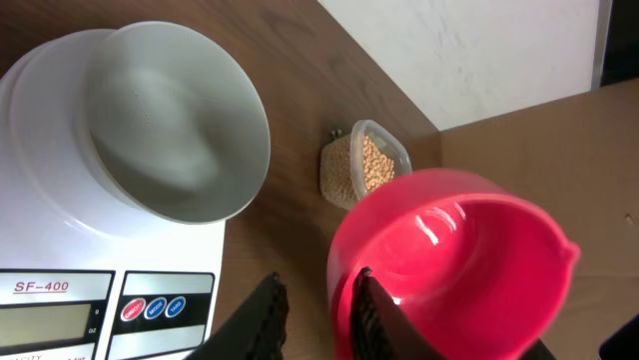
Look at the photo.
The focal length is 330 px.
Starting from the middle of the photo, should the arm slide left or right to avoid the white scale at (110, 269)?
A. left
B. right
B

With pixel columns counted from the left edge, is the display's column minus the centre column positive or negative?
A. negative
B. positive
A

With x increasing rightward, is the step dx from the image centre to the white scale at (110, 269) positive?
A. no
B. yes
A

